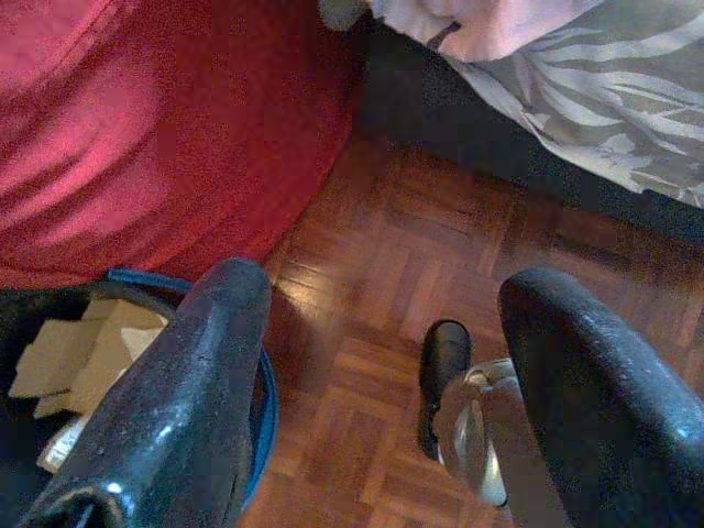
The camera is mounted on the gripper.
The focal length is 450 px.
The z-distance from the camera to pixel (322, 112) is 58.6cm.
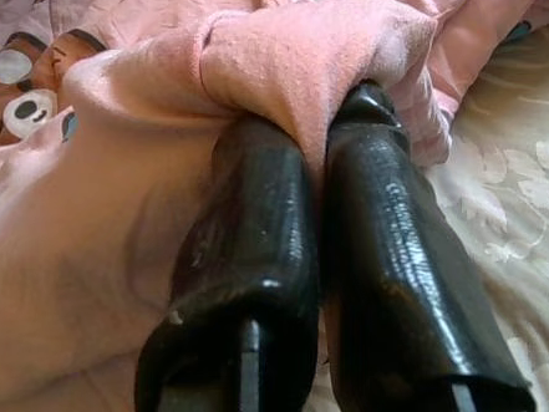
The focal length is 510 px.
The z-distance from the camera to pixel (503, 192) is 40.7cm.
